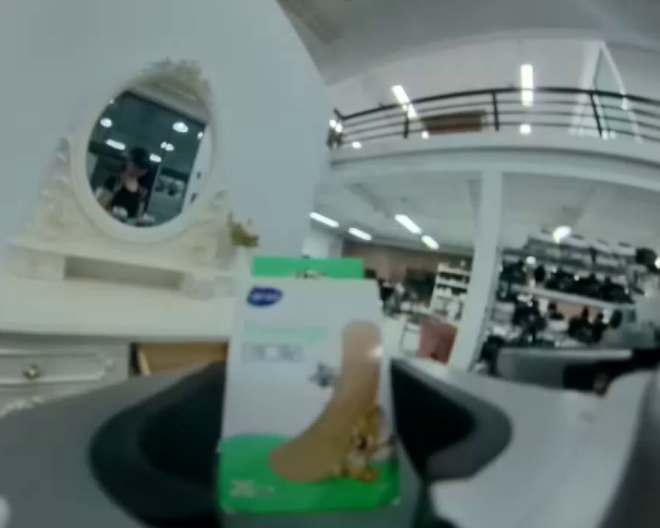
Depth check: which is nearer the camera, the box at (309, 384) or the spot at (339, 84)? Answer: box at (309, 384)
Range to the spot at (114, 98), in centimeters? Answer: 43.6
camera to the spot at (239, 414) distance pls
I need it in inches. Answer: 2.9
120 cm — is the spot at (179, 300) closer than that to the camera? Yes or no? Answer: yes
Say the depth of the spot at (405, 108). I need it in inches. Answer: 114.1
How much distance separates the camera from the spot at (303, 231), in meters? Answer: 1.277
